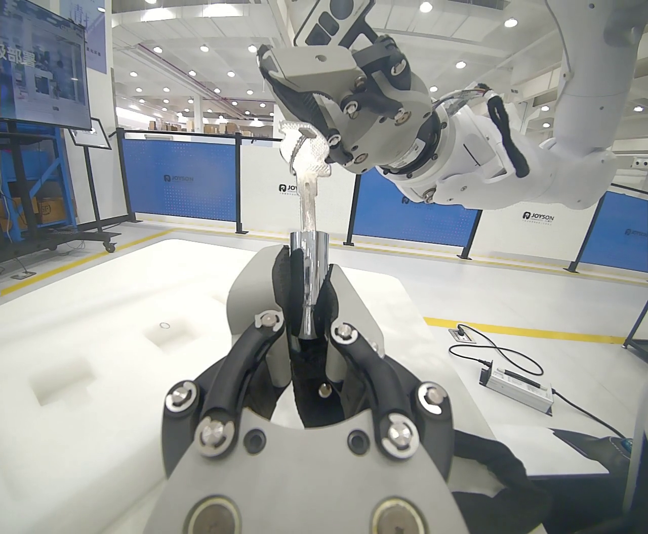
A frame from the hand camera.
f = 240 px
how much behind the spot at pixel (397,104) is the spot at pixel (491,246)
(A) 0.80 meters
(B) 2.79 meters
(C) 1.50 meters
(B) 2.79 meters
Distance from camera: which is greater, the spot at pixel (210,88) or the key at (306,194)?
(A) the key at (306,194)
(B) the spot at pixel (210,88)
(B) the spot at pixel (210,88)
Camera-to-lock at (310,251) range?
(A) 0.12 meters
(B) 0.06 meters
(A) 0.12 meters
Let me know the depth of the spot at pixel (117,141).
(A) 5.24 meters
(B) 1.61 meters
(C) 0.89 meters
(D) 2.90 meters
(D) 2.90 meters
